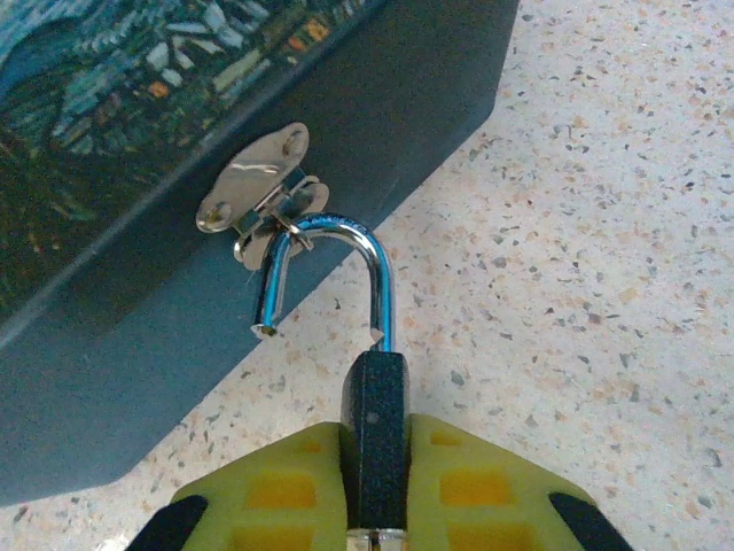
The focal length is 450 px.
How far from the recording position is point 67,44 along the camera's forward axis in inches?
2.62

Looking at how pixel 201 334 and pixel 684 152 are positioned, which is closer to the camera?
pixel 201 334

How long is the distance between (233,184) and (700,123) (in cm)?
14.2

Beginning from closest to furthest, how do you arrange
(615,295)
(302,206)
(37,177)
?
1. (37,177)
2. (302,206)
3. (615,295)

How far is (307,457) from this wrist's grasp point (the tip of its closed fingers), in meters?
0.022

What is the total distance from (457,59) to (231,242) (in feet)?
0.210

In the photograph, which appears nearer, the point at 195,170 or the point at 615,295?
the point at 195,170

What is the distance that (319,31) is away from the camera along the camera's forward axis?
0.066 metres

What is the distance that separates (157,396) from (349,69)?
8.1 centimetres

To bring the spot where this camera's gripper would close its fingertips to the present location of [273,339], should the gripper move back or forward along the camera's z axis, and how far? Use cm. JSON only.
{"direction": "forward", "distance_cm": 3.4}

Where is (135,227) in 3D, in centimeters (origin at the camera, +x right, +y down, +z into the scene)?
(-3.2, -0.7, 6.1)

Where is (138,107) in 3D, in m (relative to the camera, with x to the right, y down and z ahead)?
(-0.032, -0.024, 0.062)

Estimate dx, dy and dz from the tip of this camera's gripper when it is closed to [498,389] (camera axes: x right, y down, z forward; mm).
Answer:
(33, -6, 25)

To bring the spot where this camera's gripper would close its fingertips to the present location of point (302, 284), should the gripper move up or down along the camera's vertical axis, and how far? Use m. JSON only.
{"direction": "up", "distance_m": 0.034}

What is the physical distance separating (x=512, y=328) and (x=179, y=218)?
9.0 centimetres

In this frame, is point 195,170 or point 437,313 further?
point 437,313

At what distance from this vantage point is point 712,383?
113 mm

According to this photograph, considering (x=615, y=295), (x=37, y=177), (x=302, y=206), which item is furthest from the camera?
(x=615, y=295)

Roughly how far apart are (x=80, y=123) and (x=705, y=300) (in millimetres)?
145

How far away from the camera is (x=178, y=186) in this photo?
0.202ft

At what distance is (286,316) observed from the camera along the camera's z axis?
12.9 centimetres

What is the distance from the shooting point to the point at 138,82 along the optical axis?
6.3cm

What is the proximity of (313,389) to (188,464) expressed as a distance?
0.127 ft

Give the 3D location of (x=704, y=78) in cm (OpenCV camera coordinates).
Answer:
(10.5, -6.3, 13.9)

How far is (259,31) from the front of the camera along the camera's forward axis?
0.065 metres

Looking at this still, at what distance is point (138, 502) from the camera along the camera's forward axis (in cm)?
11.8

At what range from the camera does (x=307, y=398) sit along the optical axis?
4.78 inches
